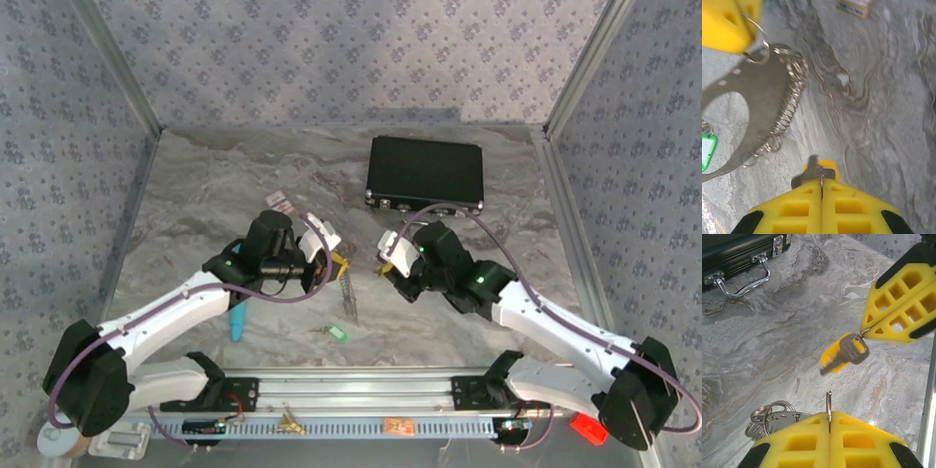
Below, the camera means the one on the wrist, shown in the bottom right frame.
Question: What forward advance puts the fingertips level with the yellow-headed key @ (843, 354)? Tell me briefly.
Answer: Roughly 7.5 centimetres.

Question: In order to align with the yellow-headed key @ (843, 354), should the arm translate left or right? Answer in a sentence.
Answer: For the yellow-headed key @ (843, 354), it's right.

